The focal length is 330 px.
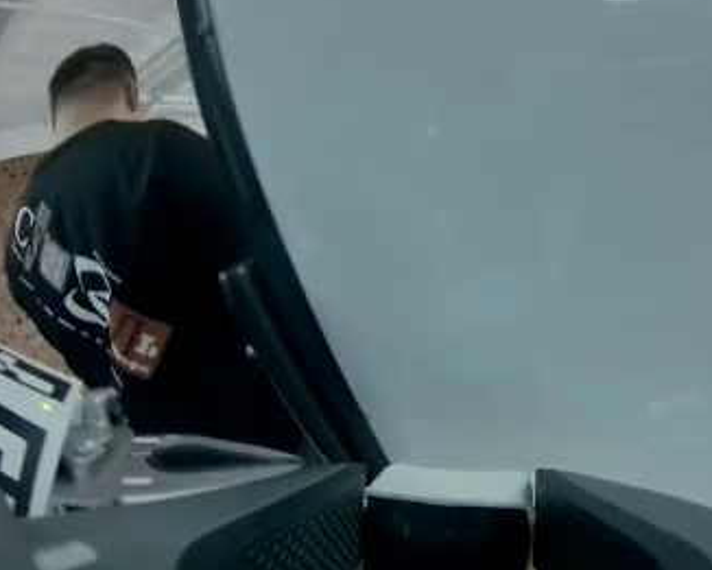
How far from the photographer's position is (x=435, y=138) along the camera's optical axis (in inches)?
4.31

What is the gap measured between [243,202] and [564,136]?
0.131 metres

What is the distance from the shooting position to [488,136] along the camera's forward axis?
101 millimetres

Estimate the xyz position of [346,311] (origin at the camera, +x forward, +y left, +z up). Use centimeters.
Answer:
(15.4, 0.5, -1.2)

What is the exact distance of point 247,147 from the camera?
141 millimetres

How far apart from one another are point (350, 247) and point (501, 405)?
0.101m

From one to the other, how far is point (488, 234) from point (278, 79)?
0.103 meters

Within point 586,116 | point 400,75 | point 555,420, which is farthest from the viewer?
point 555,420

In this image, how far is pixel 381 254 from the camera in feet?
0.446

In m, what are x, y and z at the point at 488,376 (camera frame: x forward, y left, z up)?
(0.137, -0.059, -0.042)

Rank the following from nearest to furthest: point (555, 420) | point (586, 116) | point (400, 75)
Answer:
point (586, 116)
point (400, 75)
point (555, 420)

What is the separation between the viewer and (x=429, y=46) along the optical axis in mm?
98

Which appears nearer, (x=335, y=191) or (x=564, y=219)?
(x=564, y=219)

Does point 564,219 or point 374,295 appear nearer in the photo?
point 564,219

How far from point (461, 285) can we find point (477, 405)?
0.210ft

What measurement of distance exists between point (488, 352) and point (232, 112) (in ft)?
0.495

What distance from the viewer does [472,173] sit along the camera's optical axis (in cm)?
10.8

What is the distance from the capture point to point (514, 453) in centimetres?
14.8

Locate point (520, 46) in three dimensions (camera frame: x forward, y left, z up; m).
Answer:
(0.085, -0.048, 0.078)

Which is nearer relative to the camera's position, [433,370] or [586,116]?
[586,116]

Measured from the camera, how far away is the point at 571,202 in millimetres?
96

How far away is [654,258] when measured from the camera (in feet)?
0.288

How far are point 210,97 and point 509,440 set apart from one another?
21.4cm
